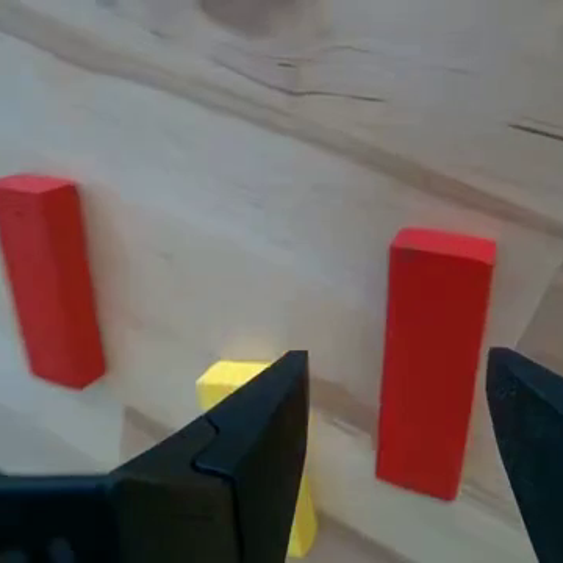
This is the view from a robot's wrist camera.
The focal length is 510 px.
- Determine if the end effector, advanced 4.2cm along its pointing direction, would still be short of the red bar @ (430, 363). True or false?
- false
- Is the gripper's aim off the red bar @ (430, 363) by no more than 3cm? True or false?
- true
